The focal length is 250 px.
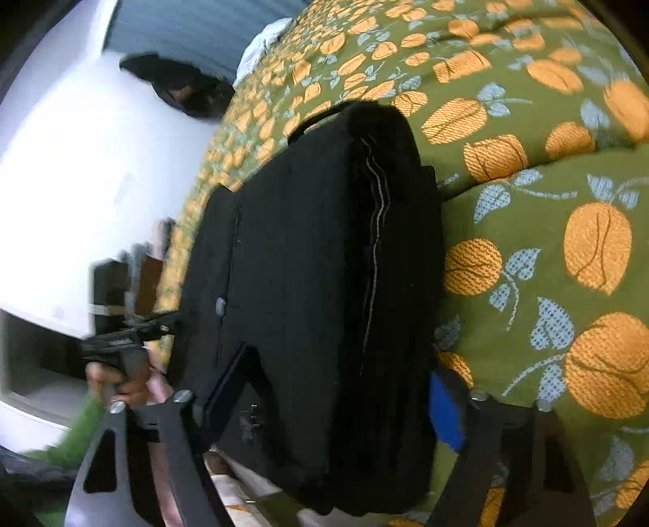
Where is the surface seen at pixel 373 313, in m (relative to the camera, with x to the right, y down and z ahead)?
(0.015, 0.013, 0.076)

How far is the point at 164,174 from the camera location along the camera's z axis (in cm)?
158.8

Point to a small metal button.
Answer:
(220, 305)

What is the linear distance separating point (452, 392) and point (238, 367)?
0.265ft

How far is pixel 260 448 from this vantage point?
9.4 cm

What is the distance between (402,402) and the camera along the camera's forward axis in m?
0.081

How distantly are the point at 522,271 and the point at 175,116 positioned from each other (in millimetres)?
2518

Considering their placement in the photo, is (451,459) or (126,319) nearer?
(451,459)

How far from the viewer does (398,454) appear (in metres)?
0.075

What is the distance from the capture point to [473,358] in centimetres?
8.2

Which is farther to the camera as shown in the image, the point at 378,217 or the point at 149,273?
the point at 149,273

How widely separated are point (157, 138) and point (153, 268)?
120.9cm

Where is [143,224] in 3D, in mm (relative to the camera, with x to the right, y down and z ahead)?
(-1395, -368, 1470)

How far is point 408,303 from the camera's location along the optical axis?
0.082m

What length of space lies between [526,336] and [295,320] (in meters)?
0.089

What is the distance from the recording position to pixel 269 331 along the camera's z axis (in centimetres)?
9.9

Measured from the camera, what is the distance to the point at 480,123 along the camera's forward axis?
0.326ft

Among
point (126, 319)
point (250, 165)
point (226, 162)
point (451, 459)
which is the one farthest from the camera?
point (226, 162)
